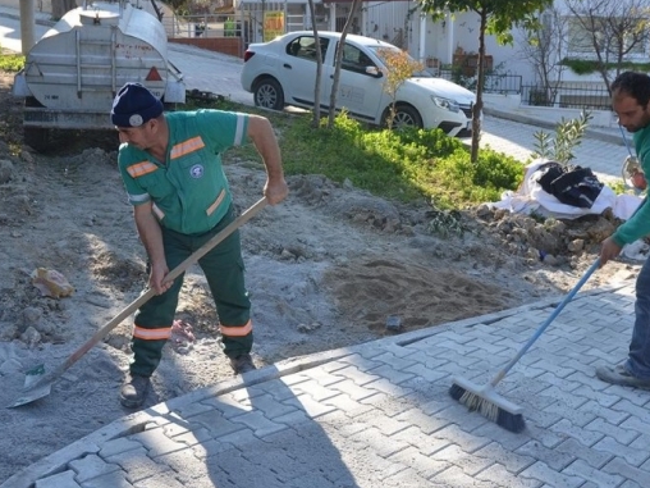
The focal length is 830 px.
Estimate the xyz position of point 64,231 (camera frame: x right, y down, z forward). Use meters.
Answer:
(-2.17, -0.11, 6.89)

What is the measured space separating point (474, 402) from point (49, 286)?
2930 millimetres

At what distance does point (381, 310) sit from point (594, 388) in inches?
70.7

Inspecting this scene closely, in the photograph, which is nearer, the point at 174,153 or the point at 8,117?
the point at 174,153

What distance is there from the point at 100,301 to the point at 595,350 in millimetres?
3332

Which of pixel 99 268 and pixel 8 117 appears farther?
pixel 8 117

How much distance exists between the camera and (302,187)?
9.04 meters

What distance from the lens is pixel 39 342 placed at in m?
4.97

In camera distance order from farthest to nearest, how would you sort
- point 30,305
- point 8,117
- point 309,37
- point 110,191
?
point 309,37
point 8,117
point 110,191
point 30,305

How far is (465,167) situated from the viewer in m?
10.5

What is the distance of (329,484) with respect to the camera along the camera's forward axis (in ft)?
12.0

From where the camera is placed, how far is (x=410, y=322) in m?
5.99

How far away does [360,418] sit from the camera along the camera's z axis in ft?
14.0

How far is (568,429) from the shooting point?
427 cm

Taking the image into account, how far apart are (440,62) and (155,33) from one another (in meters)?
17.4

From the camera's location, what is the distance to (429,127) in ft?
43.5

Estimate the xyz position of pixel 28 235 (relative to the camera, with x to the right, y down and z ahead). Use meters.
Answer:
(-2.39, -0.07, 6.68)

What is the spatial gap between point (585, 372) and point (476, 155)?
6.17m

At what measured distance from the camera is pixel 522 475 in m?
3.78

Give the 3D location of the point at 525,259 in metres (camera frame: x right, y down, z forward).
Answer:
(1.89, 0.14, 7.81)

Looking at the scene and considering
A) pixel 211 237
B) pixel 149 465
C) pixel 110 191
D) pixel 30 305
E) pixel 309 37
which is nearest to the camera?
pixel 149 465

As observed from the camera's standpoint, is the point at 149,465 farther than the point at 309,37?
No

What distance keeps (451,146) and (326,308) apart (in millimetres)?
6243
